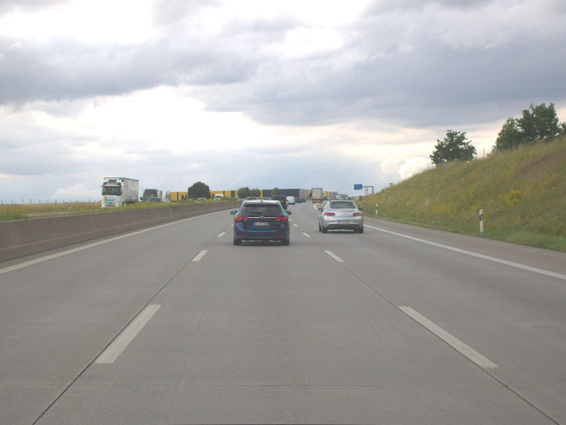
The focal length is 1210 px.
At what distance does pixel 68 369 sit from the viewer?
10464 mm

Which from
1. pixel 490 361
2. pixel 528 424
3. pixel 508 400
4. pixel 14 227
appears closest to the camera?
pixel 528 424

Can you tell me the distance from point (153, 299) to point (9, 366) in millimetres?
7053

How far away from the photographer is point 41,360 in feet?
36.4

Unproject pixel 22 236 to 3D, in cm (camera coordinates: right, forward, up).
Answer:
(-638, 2958, -59)

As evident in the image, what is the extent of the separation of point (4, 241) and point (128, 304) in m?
11.5

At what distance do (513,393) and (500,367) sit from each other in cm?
143

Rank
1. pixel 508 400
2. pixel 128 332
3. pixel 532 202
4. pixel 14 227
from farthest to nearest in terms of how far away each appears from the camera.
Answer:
pixel 532 202
pixel 14 227
pixel 128 332
pixel 508 400

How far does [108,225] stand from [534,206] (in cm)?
2587

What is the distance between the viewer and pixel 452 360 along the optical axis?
11.3m

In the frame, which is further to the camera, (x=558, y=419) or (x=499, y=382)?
(x=499, y=382)

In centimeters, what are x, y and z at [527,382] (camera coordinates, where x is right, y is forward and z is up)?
(201, 998, -138)

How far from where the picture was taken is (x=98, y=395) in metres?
9.20

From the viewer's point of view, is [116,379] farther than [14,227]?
No

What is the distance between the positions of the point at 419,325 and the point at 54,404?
21.6 ft

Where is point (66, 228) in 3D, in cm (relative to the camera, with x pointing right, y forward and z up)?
(-647, 3611, -49)

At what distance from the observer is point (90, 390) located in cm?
942

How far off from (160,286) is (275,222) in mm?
16139

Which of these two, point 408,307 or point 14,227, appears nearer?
point 408,307

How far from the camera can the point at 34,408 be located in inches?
341

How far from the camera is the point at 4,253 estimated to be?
89.1 feet

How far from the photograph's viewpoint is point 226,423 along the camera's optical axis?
26.6ft

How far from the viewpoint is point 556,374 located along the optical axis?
1044cm
